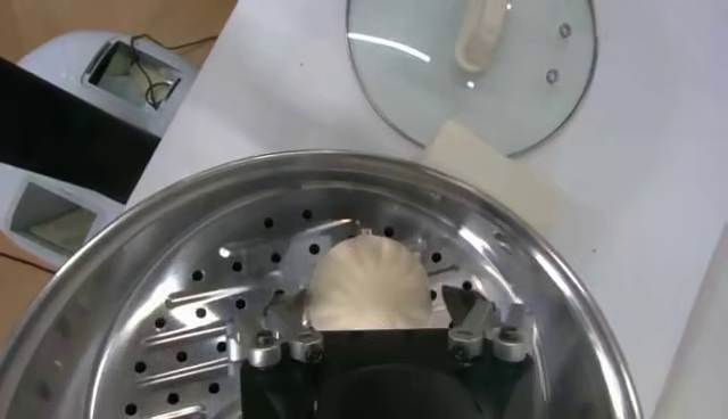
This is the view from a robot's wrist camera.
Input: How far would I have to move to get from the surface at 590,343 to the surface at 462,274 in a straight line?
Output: roughly 0.084 meters
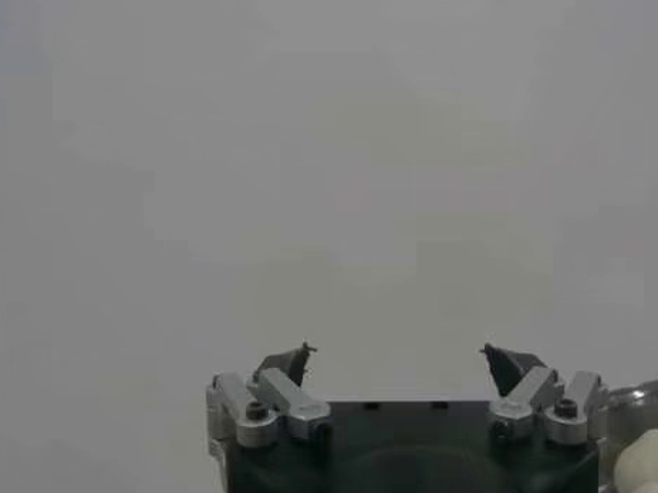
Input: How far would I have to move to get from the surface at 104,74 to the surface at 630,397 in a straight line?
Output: roughly 0.631 meters
